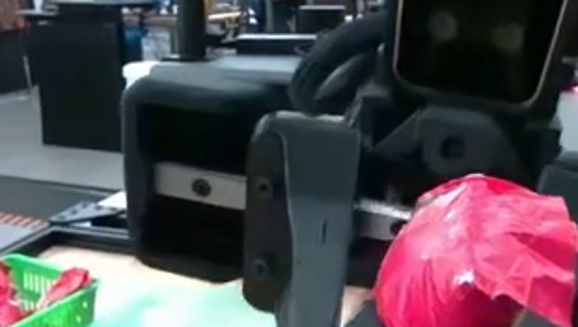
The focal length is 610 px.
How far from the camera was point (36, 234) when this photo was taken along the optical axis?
688 mm

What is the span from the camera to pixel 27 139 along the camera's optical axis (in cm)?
467.3

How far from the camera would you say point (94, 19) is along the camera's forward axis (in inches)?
157.85

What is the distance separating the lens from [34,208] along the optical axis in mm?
3360

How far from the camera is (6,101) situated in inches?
224.36

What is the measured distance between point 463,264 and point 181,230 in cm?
12.8

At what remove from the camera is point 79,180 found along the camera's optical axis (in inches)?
148.95

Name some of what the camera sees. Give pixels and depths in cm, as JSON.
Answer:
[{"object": "red candy", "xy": [474, 271], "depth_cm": 7.5}]

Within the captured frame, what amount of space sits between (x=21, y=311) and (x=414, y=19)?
43.7 centimetres

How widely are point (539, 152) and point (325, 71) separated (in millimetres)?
67

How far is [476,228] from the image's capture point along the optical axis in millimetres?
82

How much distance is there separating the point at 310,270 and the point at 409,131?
6.1 centimetres

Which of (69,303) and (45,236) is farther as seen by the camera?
(45,236)

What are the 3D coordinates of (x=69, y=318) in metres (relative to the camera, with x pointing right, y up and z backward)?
(-0.164, -0.118, -0.469)

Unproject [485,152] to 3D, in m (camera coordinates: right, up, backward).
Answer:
(0.056, 0.003, -0.168)

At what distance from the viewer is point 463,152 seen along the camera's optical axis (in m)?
0.171

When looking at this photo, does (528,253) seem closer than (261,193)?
Yes

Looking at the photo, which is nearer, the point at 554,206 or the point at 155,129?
the point at 554,206
